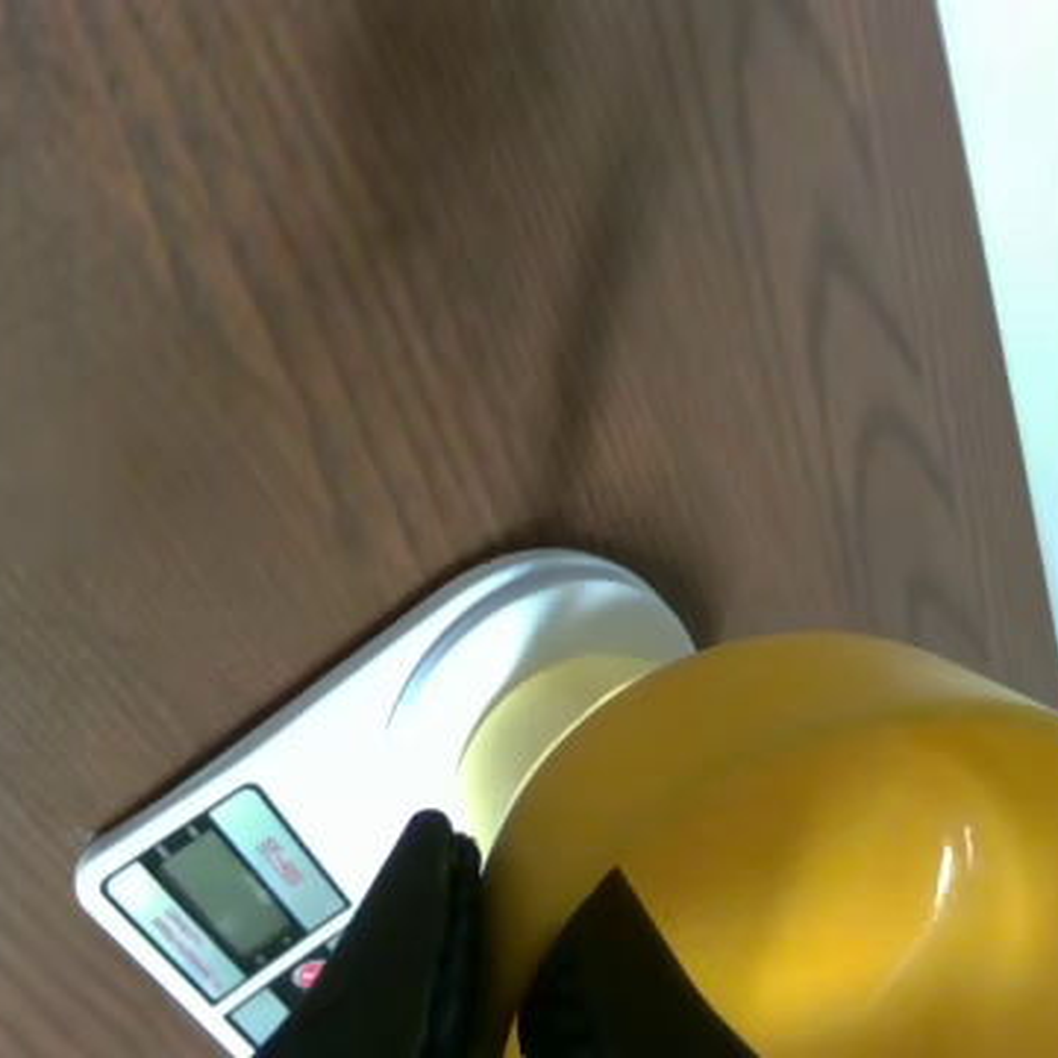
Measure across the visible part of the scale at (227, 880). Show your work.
True span ≈ 20.8 cm
Opposite edges: (148, 969), (617, 566)
Span in the image = √((617 - 148)² + (969 - 566)²) = 618 px
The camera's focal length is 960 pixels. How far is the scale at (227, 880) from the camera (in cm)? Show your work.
Depth = focal length · true span / span in the image = 960 · 20.8 / 618 = 32.3 cm
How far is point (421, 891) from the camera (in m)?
0.074
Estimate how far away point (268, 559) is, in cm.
30.6
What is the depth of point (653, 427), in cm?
38.0
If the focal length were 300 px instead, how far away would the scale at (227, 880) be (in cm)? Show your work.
Depth = focal length · true span / span in the image = 300 · 20.8 / 618 = 10.1 cm
